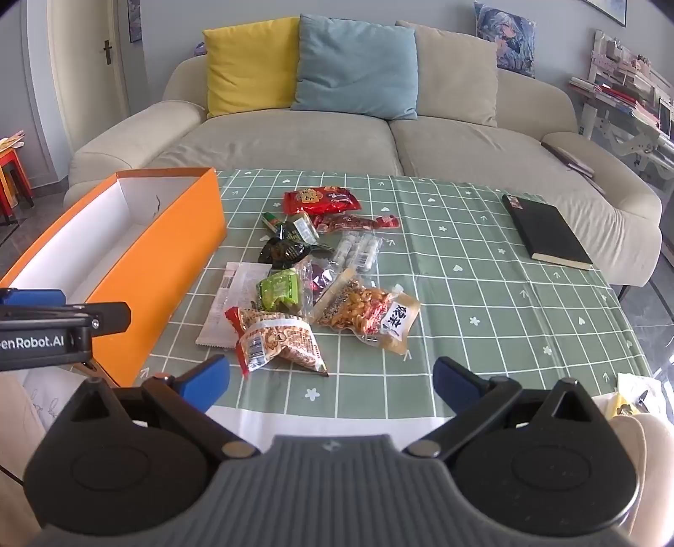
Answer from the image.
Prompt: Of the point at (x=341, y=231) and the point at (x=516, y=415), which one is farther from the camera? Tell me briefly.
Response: The point at (x=341, y=231) is deeper.

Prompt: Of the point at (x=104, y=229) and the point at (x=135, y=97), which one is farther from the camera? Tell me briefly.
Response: The point at (x=135, y=97) is deeper.

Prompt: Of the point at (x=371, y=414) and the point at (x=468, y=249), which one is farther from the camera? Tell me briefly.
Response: The point at (x=468, y=249) is deeper.

